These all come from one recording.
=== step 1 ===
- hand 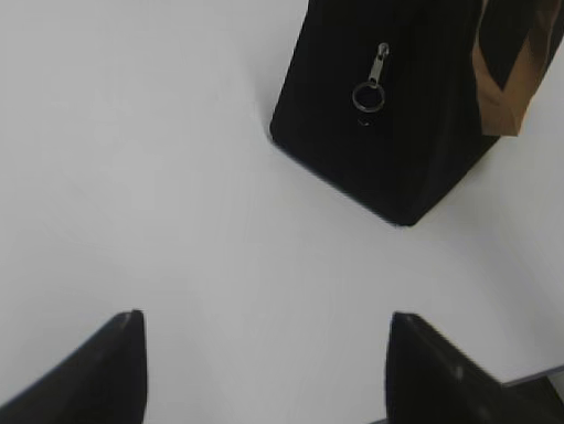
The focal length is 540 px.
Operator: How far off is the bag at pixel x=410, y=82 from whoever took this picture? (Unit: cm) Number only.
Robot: 39.0
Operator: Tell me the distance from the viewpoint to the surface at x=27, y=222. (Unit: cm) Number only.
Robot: 41.4
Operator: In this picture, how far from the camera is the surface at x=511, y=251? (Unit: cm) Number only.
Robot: 43.5
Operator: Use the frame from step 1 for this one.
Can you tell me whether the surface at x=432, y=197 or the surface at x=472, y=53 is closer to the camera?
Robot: surface at x=472, y=53
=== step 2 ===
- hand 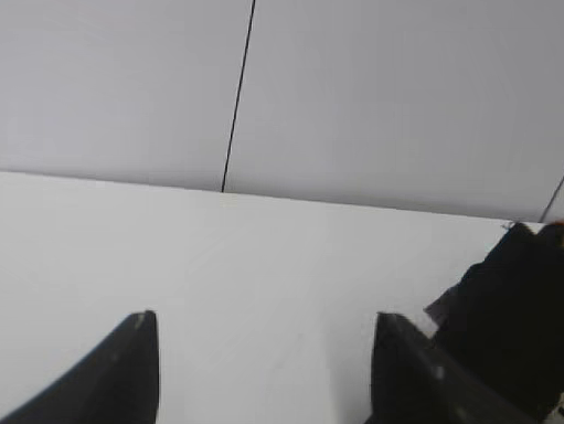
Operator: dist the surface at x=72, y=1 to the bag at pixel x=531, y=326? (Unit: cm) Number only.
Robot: 42.8
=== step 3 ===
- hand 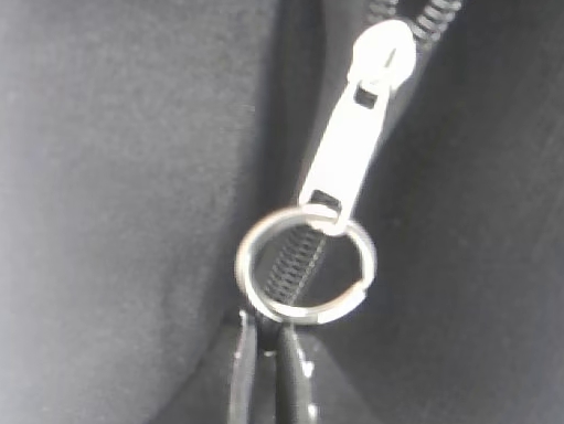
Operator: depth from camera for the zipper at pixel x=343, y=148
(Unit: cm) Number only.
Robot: 11.1
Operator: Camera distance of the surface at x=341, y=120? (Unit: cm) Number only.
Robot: 11.0
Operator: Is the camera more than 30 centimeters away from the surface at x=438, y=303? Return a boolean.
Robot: false
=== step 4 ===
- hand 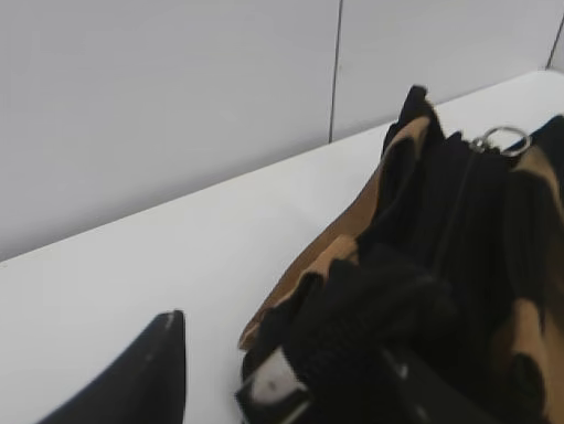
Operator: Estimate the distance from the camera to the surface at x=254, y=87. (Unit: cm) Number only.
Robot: 55.5
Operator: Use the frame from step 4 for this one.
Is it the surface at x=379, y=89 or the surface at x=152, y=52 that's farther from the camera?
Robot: surface at x=379, y=89
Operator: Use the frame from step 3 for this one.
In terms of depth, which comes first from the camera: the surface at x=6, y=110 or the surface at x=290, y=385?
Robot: surface at x=290, y=385
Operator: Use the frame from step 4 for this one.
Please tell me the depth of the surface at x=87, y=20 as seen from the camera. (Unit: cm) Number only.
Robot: 42.1
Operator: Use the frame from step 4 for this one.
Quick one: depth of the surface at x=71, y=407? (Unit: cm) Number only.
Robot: 7.9
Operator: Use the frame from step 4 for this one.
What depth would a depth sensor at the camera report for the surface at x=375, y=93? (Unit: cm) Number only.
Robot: 66.9
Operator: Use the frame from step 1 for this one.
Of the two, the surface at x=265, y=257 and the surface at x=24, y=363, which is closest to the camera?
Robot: surface at x=24, y=363
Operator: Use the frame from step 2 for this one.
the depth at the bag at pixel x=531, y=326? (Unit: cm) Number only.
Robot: 25.2
